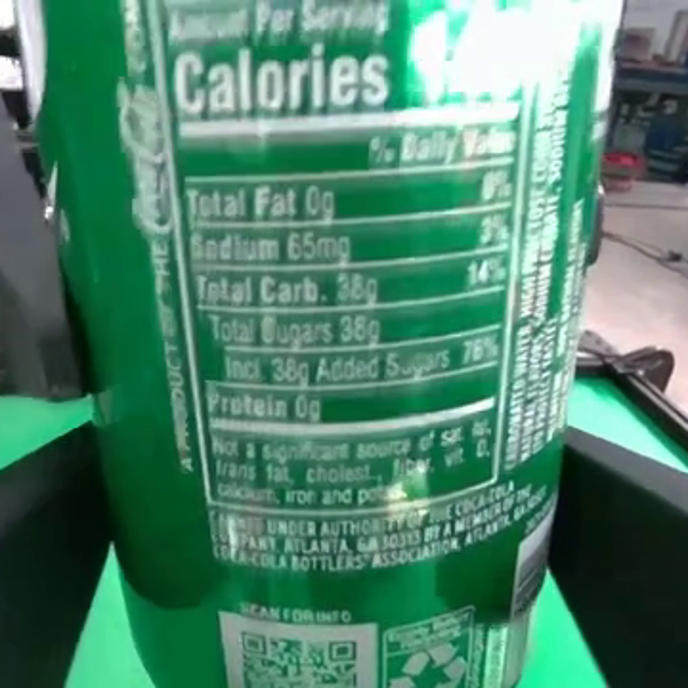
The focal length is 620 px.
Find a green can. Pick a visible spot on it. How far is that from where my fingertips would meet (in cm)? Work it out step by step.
Where the fingertips would meet: pixel (333, 443), depth ≈ 10.9 cm
Green can: pixel (322, 155), depth ≈ 5.6 cm
Ahead = object depth - fingertip depth = 5.6 - 10.9 = -5.3 cm
Right of the fingertips ≈ -0.6 cm
Down from the fingertips ≈ -3.5 cm
Total distance = √(ahead² + right² + down²) = √((-5.3)² + (-0.6)² + (-3.5)²) = 6.4 cm
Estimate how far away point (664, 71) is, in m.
4.782
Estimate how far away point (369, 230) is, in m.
0.058
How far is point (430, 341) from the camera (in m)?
0.062
